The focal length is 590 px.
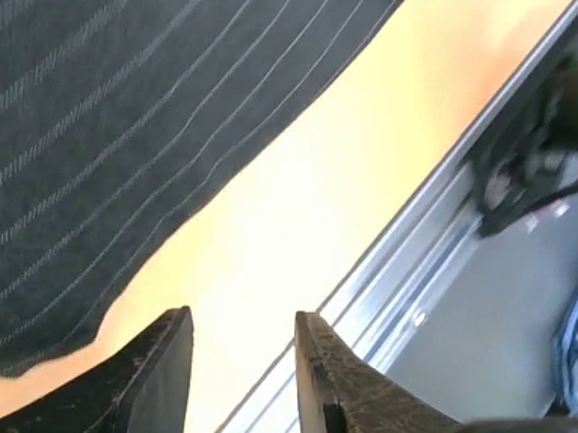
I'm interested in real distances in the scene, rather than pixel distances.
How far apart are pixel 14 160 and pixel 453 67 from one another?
247 millimetres

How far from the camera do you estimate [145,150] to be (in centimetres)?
17.2

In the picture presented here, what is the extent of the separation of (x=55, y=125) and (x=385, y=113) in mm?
176

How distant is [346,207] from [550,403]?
1.698 feet

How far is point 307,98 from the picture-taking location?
227 millimetres

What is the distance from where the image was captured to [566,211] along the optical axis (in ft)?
1.750

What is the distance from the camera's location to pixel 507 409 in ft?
1.862

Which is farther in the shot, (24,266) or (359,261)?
(359,261)

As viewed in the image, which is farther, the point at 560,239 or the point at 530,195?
the point at 560,239

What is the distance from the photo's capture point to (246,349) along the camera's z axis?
0.257m

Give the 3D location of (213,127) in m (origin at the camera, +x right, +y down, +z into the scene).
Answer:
(-0.024, -0.028, 0.192)

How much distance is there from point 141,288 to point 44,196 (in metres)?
0.062

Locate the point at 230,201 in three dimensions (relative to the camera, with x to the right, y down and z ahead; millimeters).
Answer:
(-22, -6, 226)

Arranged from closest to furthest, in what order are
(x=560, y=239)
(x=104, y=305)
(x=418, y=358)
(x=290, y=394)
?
(x=104, y=305), (x=290, y=394), (x=418, y=358), (x=560, y=239)

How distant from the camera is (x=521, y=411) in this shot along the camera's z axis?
1.971 feet

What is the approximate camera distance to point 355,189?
0.287m

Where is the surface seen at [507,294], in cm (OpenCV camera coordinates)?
(17.2, 6.2, 48.2)

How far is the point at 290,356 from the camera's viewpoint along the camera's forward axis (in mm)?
280

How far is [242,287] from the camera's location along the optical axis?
24.5cm

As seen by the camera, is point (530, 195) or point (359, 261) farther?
point (530, 195)

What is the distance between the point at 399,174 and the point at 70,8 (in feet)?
0.666

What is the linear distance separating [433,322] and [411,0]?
0.199 metres

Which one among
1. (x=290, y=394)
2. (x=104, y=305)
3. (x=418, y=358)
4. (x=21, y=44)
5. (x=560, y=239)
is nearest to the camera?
(x=21, y=44)
